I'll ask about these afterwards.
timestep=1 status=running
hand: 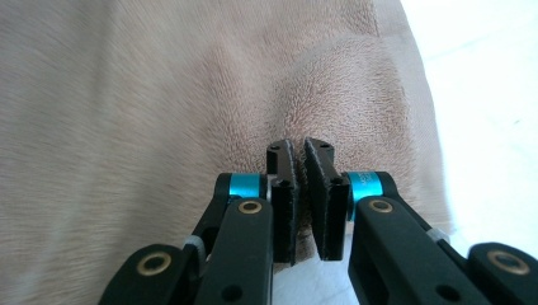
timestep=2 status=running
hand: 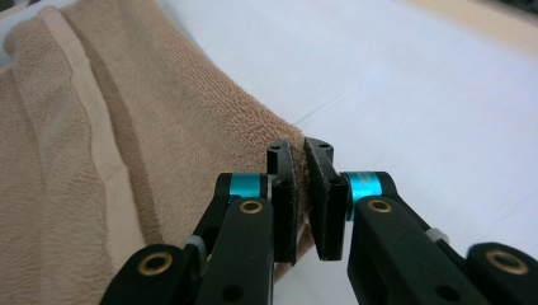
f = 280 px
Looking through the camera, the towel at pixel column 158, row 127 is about 22 cm away.
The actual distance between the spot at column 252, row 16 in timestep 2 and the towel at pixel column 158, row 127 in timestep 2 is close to 18 cm.
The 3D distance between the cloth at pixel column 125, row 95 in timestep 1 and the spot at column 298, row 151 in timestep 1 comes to 10 cm.
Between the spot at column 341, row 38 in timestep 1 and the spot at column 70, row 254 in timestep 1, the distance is 17 cm.
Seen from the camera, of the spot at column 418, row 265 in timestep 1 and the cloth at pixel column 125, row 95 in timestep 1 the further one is the cloth at pixel column 125, row 95 in timestep 1.
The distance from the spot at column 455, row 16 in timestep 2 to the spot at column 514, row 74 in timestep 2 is 9 cm.
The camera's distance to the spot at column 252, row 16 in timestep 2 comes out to 31 cm.
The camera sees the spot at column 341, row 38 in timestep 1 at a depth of 17 cm.
